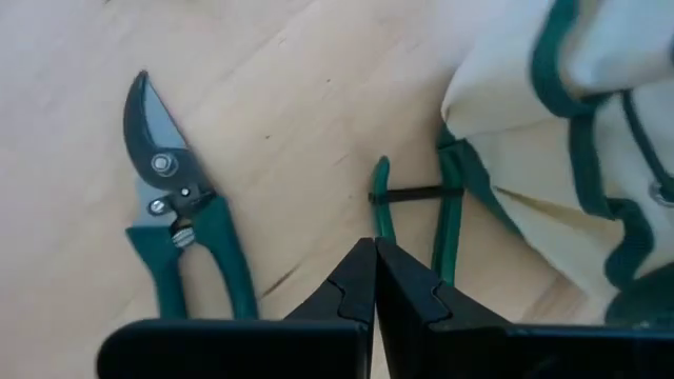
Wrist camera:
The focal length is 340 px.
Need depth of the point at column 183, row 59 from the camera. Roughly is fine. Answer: 18 centimeters.
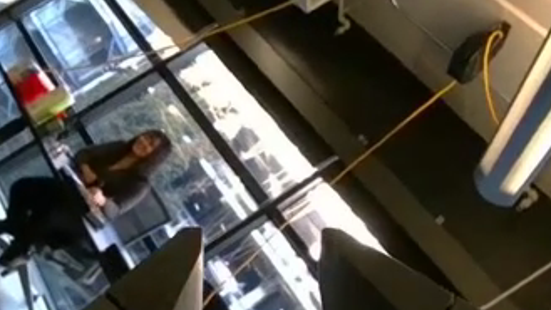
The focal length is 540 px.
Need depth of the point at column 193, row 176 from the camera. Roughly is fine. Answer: 383 centimeters.
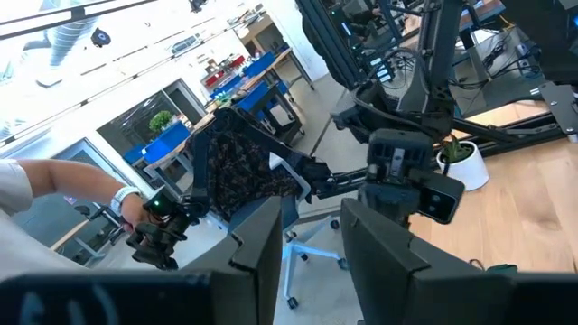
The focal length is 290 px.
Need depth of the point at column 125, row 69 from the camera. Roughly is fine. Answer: 473 centimeters.
